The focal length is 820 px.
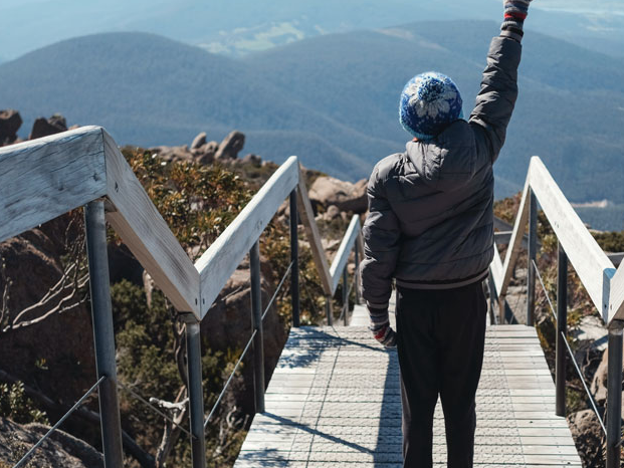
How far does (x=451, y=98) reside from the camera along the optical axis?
258cm

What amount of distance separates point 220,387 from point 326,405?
3.17 meters

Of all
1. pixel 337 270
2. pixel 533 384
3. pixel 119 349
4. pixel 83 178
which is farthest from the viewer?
pixel 119 349

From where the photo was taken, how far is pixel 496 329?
483 cm

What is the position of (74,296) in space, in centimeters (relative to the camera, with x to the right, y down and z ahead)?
(-194, 52, 686)

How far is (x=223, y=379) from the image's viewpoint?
22.8 feet

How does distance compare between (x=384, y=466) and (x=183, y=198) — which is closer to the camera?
(x=384, y=466)

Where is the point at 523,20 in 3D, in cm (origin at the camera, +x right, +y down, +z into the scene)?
(72, -73, 280)

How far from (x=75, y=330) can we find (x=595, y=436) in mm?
4156

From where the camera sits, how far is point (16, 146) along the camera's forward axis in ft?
5.12

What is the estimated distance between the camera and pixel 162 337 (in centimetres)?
808

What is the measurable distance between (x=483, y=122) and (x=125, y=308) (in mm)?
6279

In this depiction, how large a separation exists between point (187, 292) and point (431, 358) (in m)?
0.84

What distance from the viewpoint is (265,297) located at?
7723 millimetres

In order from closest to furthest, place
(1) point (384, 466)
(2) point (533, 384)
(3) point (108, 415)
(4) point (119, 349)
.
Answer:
(3) point (108, 415) → (1) point (384, 466) → (2) point (533, 384) → (4) point (119, 349)

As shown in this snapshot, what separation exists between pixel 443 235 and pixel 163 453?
3.31m

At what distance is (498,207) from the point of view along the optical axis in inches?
794

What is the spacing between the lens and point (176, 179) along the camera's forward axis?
8268 mm

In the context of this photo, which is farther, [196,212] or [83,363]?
[196,212]

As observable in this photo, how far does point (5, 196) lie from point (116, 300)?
7029mm

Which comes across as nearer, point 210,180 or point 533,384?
point 533,384

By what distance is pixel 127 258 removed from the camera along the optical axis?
954cm

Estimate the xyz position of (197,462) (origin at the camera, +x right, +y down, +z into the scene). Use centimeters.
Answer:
(-39, 79, 284)
